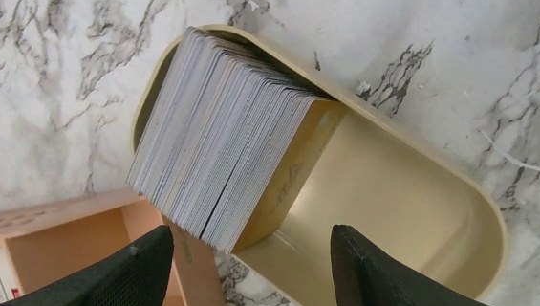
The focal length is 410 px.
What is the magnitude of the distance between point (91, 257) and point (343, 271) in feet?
0.596

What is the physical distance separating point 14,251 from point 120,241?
0.076 metres

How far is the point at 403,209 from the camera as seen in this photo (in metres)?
0.224

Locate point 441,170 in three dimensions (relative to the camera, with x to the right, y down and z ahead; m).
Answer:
(0.089, 0.009, 0.215)

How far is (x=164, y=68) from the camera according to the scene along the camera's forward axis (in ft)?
0.671

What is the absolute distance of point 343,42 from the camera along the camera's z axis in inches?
8.76

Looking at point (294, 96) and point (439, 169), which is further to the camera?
point (439, 169)

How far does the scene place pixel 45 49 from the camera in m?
0.284

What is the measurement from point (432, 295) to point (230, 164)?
0.403 ft

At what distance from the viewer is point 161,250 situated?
0.428 feet

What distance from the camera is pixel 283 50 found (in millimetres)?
231

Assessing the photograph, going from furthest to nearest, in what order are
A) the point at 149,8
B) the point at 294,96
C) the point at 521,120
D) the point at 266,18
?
the point at 149,8 > the point at 266,18 > the point at 521,120 > the point at 294,96

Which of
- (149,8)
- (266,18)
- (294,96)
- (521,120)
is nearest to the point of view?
(294,96)

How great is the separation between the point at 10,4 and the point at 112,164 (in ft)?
0.420

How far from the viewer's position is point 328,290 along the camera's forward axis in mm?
228

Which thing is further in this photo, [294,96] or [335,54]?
[335,54]

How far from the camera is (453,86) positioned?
0.686 ft

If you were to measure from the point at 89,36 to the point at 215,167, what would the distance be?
0.475 feet

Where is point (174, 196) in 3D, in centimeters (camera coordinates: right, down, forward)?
(-4.7, 2.1, 20.2)

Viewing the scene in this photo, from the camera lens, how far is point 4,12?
0.289m

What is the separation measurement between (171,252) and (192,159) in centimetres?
5.9

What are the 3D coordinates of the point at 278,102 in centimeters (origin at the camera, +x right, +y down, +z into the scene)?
(0.4, -2.1, 17.9)

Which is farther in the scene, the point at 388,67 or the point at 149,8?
the point at 149,8
